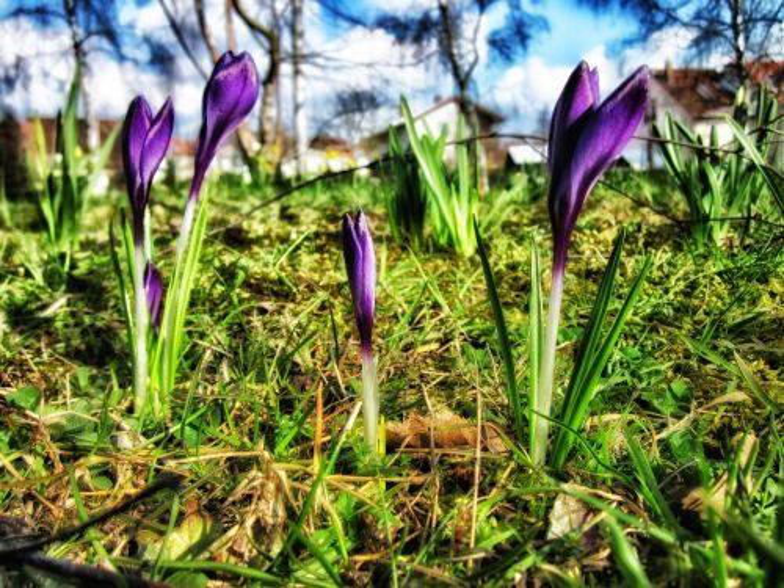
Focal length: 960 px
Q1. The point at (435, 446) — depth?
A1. 32.7 cm

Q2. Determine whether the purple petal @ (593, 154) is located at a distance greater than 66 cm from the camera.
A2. Nope

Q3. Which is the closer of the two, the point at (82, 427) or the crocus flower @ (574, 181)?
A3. The crocus flower @ (574, 181)

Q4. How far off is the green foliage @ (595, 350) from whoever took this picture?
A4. 29.6 cm

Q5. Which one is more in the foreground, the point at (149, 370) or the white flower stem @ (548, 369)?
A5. The white flower stem @ (548, 369)

